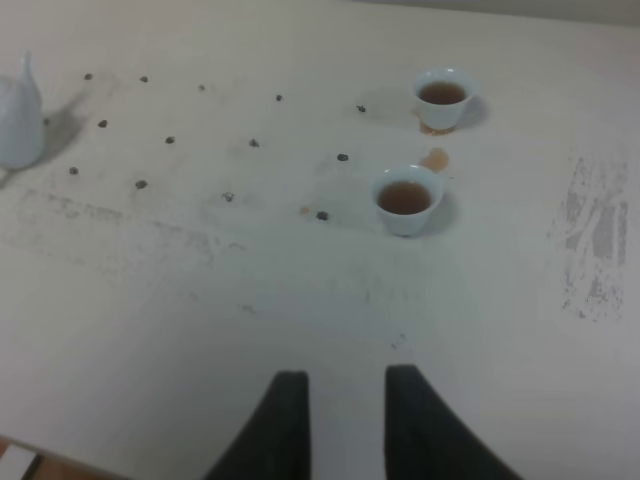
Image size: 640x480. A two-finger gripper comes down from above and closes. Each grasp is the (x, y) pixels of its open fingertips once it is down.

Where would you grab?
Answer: [[354, 208], [453, 216]]

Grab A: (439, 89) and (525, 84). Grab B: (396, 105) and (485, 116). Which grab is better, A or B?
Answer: B

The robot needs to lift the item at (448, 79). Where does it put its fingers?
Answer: [[397, 108], [482, 115]]

